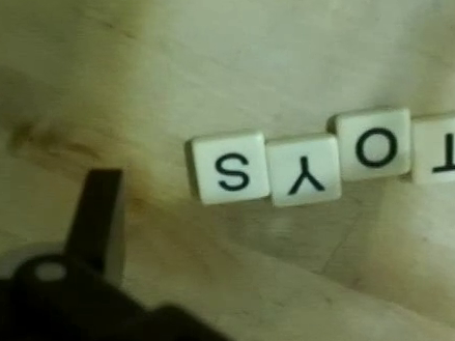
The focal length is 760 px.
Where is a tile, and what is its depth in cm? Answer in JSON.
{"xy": [303, 157], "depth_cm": 19.7}
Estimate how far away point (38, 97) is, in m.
0.194
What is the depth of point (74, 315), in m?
0.104
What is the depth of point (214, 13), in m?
0.185
